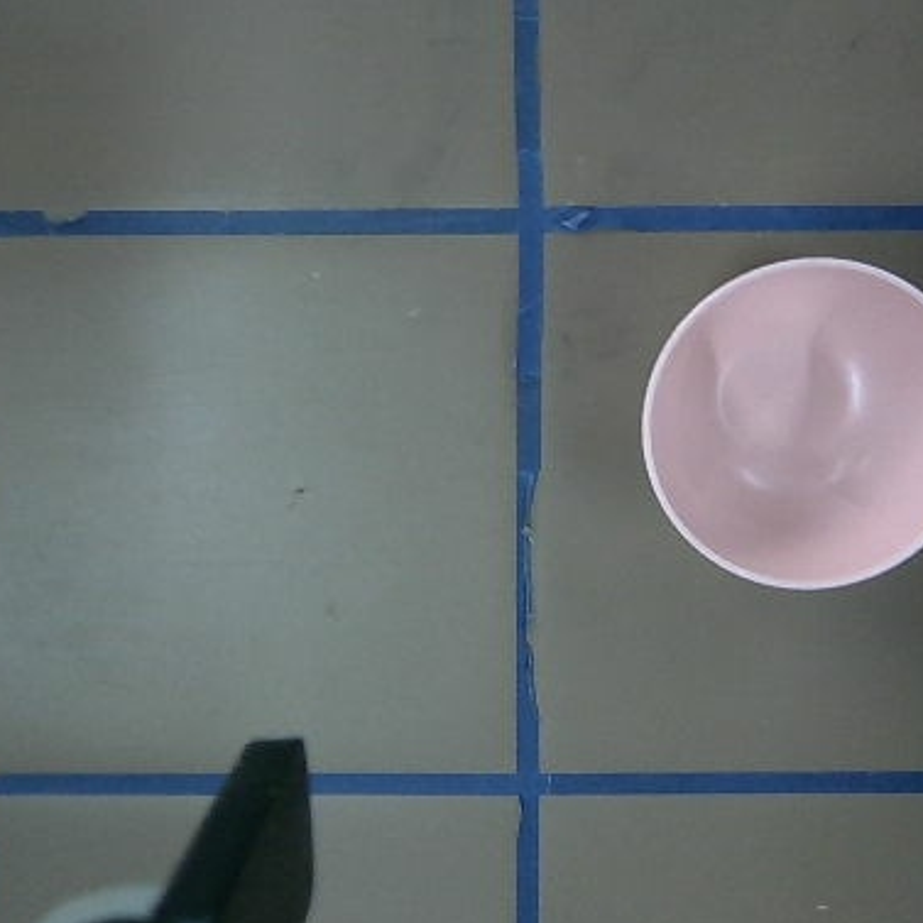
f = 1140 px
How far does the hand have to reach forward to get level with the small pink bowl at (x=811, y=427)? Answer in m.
0.289 m
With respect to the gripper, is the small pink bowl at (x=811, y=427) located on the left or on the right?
right
